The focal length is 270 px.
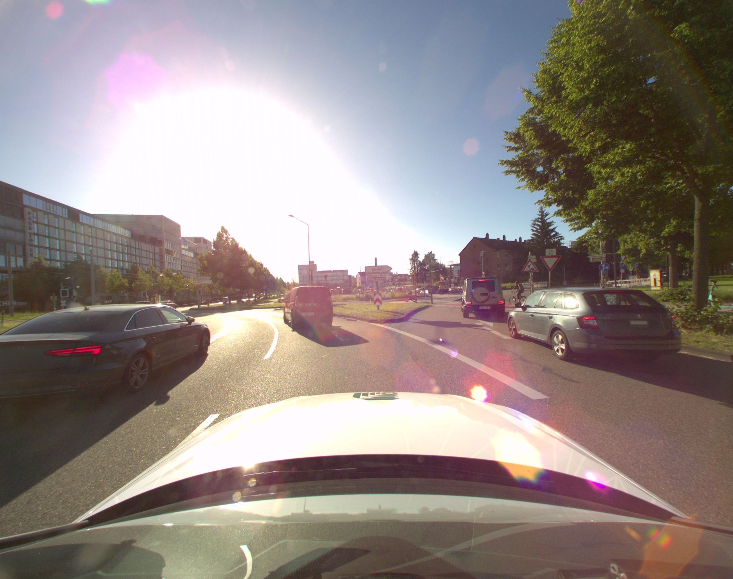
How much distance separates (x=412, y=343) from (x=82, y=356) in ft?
20.4

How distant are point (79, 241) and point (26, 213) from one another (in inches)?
620

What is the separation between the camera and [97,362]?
3.67 m

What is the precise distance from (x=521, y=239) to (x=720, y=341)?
3304 inches

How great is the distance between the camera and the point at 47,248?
70.2 metres

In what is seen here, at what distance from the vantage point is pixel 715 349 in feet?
17.6

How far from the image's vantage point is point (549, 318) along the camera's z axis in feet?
19.5

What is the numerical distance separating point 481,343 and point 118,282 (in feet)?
244

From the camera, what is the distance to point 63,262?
74331 millimetres

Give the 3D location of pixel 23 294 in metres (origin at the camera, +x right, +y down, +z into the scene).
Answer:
(-65.99, 1.30, 52.06)

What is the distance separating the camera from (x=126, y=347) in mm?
4138

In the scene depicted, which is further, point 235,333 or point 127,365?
point 235,333

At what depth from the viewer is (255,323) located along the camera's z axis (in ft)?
44.4

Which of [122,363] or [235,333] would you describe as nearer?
[122,363]

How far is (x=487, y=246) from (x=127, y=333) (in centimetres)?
7001

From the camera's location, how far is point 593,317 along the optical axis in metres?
4.88

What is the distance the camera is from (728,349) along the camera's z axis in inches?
209

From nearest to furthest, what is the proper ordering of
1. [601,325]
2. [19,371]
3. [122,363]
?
[19,371] < [122,363] < [601,325]

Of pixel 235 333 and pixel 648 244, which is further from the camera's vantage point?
pixel 648 244

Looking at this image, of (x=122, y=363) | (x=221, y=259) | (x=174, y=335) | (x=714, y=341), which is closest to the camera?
(x=122, y=363)

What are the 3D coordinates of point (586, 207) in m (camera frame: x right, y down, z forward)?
(8.23, -3.04, 10.52)

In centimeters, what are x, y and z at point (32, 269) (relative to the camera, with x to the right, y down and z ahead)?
(-6548, -359, 5304)

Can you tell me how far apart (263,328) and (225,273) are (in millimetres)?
43032
